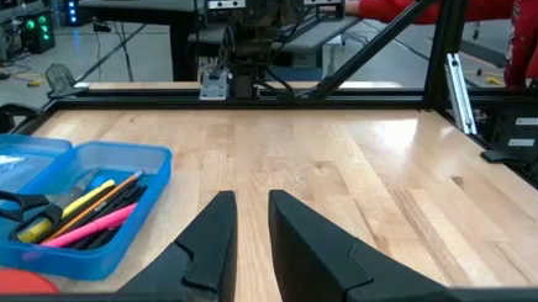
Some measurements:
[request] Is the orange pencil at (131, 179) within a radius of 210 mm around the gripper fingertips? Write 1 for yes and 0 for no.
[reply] 0
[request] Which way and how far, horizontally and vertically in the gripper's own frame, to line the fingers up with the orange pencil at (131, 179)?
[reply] 111 mm to the left; 170 mm down
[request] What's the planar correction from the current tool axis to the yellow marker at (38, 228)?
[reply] 193 mm to the left; 183 mm down
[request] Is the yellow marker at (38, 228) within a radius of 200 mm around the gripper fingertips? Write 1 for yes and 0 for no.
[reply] 0
